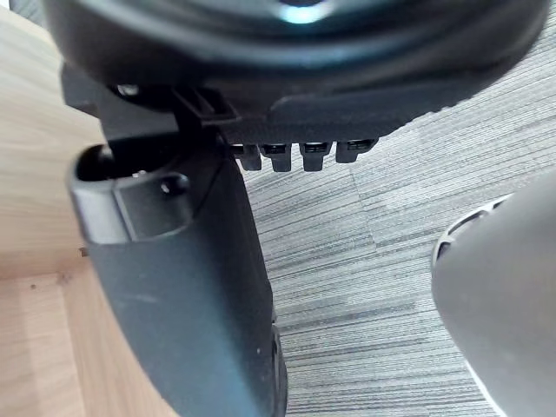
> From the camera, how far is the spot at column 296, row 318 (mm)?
632
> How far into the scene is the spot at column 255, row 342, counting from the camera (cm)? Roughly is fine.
7
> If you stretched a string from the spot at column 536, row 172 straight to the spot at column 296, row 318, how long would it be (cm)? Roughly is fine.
56
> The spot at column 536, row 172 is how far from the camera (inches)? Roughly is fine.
19
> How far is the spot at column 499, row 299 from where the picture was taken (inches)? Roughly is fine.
4
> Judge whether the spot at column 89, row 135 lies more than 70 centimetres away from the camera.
nope
